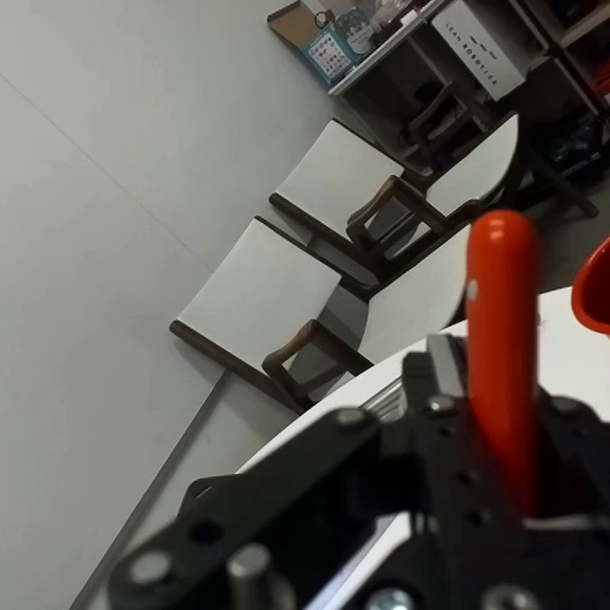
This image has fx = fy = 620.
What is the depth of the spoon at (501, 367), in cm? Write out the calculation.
True size ~ 4.8 cm
Edges: (501, 210), (501, 473)
Size in the image = 473 - 210 = 263 px
Distance from the camera = focal length * true size / size in the image = 620 * 4.8 / 263 = 11.3 cm
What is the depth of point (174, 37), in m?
2.047
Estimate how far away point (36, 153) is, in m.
1.572
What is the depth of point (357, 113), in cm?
259.3
